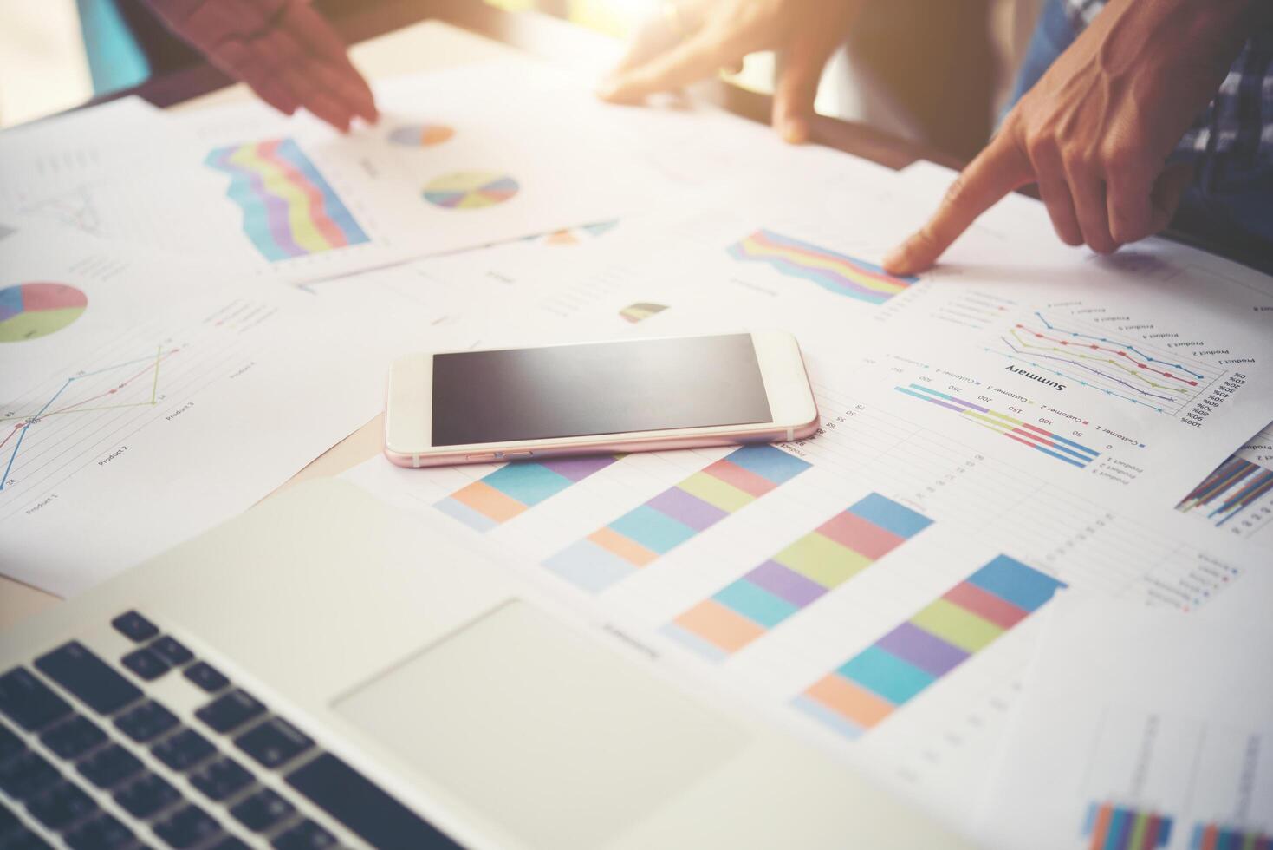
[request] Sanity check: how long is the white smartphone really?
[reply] Somewhere around 13.6 cm.
